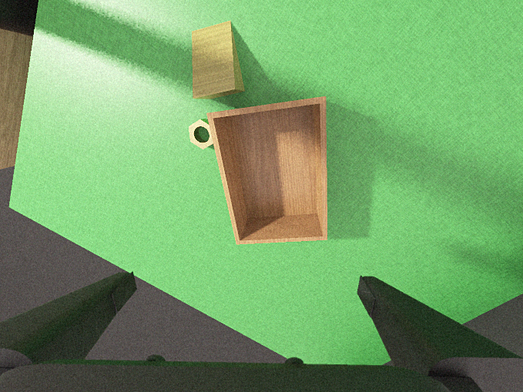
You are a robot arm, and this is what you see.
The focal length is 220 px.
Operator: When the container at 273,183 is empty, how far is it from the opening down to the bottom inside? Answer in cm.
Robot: 7 cm
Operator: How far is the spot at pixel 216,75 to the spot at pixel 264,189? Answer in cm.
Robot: 18 cm
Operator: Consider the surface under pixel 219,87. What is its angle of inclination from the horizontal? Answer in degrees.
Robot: 37 degrees
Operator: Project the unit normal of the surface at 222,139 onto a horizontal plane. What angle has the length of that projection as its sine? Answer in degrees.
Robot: 90 degrees
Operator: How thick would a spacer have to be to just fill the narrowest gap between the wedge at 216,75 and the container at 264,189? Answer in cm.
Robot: 2 cm
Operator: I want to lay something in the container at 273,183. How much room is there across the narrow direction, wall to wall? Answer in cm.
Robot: 13 cm
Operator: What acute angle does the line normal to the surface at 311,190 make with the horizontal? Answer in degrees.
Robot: 90 degrees
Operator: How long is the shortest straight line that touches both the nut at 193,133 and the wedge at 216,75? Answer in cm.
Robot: 3 cm
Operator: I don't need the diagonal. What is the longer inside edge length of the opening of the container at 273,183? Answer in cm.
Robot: 18 cm
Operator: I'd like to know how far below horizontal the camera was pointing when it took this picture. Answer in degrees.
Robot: 66 degrees
